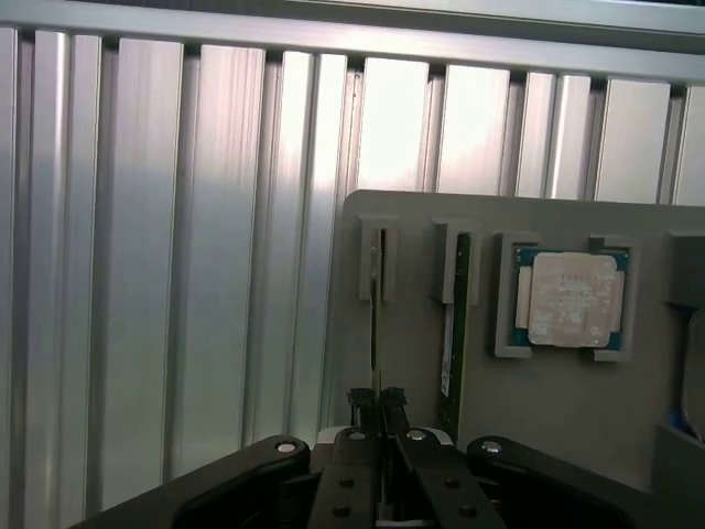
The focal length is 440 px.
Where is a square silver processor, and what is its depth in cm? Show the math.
Position in the image: (568, 303)
Edges: (518, 296), (620, 303)
Size in the image = sqrt((620 - 518)^2 + (303 - 296)^2) = 102 px
Real size: about 4.8 cm
Distance from the camera = focal length * real size / size in the image = 440 * 4.8 / 102 = 20.7 cm
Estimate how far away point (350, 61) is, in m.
0.213
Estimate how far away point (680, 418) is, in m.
0.210
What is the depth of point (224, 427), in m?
0.221
